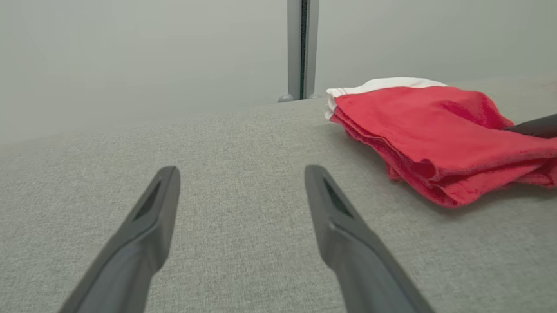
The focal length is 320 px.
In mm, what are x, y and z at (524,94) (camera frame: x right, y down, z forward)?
(310, -78, 416)

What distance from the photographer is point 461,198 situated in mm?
214

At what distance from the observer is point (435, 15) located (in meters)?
0.711

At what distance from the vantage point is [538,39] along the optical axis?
2.588 feet

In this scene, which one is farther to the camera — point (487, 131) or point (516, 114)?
point (516, 114)

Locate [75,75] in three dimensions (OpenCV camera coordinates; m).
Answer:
(-0.442, -0.176, 0.641)

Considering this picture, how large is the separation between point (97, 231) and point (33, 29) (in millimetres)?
585

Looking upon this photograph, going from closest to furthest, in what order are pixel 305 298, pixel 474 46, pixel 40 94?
1. pixel 305 298
2. pixel 40 94
3. pixel 474 46

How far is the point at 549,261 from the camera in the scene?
20.1cm

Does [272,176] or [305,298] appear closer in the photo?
[305,298]

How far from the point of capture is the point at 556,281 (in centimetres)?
19.0

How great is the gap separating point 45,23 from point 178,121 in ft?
1.430

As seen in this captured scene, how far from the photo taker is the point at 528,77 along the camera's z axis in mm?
482

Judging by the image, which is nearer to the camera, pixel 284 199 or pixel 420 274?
pixel 420 274

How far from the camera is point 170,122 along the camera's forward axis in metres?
0.402

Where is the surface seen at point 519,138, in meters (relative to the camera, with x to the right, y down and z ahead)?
(0.175, -0.013, 0.240)

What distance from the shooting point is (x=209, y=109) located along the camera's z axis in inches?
29.36

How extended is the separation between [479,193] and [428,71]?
2.151 ft

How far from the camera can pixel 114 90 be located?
0.676 metres

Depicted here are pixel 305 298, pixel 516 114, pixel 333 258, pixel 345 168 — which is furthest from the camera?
pixel 516 114

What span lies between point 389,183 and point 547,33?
2.709 ft

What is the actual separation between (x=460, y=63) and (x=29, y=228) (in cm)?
89.1

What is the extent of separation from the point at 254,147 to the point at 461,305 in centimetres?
21.0
